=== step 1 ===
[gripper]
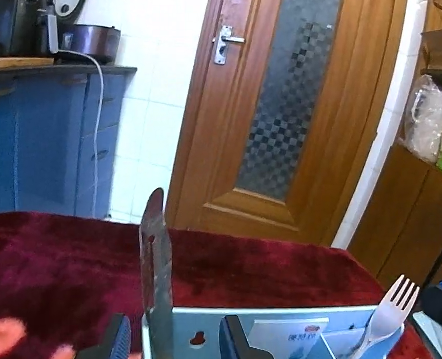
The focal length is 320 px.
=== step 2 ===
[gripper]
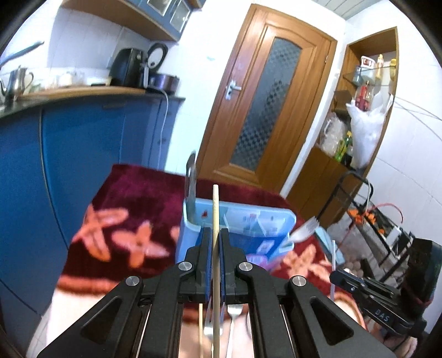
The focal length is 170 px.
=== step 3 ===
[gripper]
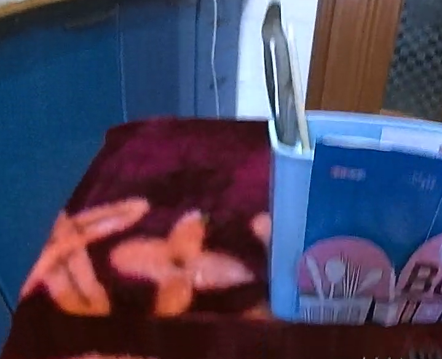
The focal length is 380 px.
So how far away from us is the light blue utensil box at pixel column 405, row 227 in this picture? ~6.7 inches
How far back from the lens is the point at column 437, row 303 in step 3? ~7.6 inches
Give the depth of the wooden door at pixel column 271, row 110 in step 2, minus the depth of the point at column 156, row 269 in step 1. 45.3 inches
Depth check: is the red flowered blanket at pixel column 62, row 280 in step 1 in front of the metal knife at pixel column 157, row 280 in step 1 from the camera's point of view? nope
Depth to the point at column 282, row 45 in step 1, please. ~50.6 inches
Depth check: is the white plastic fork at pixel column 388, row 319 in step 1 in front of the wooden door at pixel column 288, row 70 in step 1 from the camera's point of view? yep
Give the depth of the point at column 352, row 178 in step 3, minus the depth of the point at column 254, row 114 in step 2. -45.7 inches
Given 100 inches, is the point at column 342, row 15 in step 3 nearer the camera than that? yep
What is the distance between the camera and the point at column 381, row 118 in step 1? ~53.0 inches
